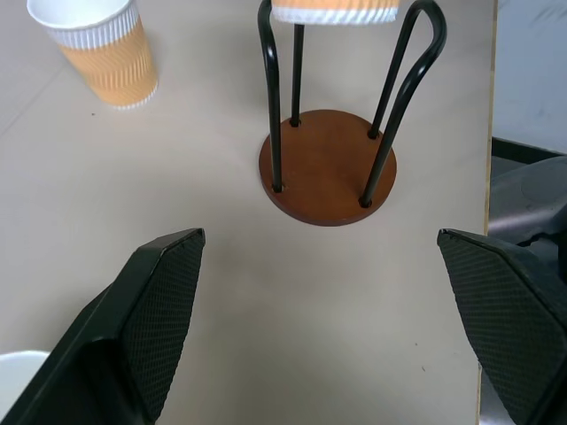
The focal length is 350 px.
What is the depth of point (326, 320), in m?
0.23
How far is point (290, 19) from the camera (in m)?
0.17
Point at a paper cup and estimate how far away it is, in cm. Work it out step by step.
Pixel: (320, 12)
Endpoints: (272, 12), (396, 12)
Span in pixels = 396 - 272 = 124 px
Physical span ≈ 5.9 cm
Depth = focal length × physical span / span in pixels = 350 × 5.9 / 124 = 16.7 cm
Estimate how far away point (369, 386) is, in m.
0.21
